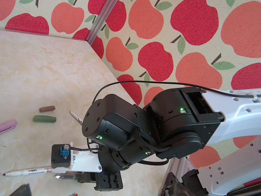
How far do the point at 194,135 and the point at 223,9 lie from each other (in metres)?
0.614

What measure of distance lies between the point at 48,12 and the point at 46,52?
173mm

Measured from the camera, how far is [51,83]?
445 millimetres

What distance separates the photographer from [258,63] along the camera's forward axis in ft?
2.085

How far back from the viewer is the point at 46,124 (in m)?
0.347

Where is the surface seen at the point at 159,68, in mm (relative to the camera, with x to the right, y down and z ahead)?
(129, -132, 768)

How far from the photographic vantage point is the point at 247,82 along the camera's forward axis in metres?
0.656

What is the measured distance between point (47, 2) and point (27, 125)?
476mm

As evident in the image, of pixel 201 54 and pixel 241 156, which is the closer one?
pixel 241 156

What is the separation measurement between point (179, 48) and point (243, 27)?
0.210 metres

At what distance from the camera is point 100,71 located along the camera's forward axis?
71.5 centimetres

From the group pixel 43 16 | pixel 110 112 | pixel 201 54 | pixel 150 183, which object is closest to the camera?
pixel 110 112

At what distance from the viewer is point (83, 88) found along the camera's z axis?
54.7 centimetres

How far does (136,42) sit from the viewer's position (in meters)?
0.789

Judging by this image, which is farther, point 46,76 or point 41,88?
point 46,76

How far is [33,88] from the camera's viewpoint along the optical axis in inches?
15.12

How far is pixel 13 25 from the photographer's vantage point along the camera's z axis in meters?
0.486

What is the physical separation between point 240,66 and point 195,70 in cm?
14.3

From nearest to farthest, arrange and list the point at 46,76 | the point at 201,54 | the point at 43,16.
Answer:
the point at 46,76
the point at 43,16
the point at 201,54

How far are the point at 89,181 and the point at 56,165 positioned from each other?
7.7 centimetres

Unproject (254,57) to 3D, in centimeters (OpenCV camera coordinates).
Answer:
(43.0, -13.2, 63.7)

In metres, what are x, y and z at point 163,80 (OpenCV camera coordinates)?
(0.149, -0.076, 0.770)

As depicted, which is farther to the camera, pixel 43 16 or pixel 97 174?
pixel 43 16
